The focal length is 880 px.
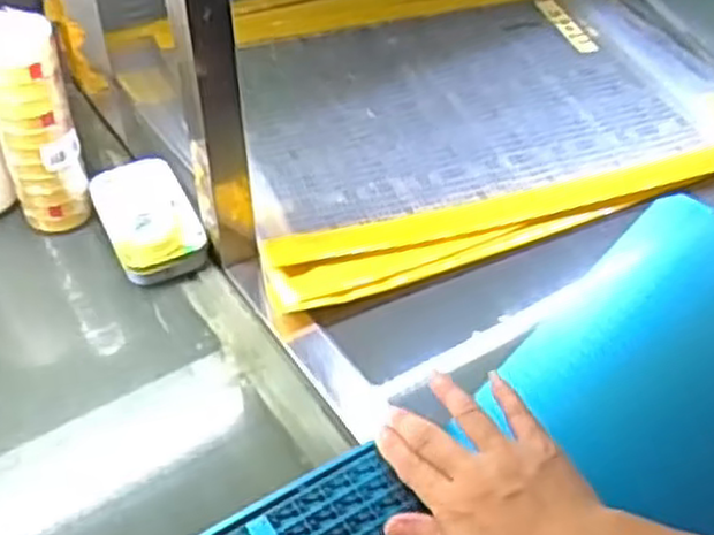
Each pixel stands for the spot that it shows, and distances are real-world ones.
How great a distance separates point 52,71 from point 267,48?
273mm

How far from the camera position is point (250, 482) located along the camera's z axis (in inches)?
20.77

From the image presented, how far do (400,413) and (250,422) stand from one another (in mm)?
96

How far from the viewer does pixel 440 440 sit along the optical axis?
50.0cm

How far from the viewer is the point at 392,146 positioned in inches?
29.15

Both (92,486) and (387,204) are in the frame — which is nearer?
(92,486)

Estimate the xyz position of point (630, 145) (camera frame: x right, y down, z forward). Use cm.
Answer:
(23.2, -10.3, 73.6)

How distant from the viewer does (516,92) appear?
0.793 meters

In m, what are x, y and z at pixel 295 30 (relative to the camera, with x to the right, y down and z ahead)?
(-0.059, -0.230, 0.859)

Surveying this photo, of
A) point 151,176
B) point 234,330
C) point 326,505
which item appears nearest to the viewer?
point 326,505

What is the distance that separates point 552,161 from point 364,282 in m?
0.204

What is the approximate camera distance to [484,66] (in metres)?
0.826

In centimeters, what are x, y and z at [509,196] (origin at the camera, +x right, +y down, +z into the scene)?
(12.1, -5.6, 68.9)

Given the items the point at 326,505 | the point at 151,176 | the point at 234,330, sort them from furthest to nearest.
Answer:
the point at 151,176 → the point at 234,330 → the point at 326,505

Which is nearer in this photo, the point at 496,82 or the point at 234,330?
the point at 234,330

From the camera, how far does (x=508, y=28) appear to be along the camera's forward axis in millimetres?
876

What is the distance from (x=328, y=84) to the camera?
0.798m

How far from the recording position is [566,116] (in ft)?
2.521

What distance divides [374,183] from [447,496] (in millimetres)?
305

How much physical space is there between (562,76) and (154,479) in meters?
0.520

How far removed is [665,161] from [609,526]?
1.272ft

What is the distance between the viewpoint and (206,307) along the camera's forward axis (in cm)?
62.1

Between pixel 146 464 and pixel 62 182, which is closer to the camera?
pixel 146 464
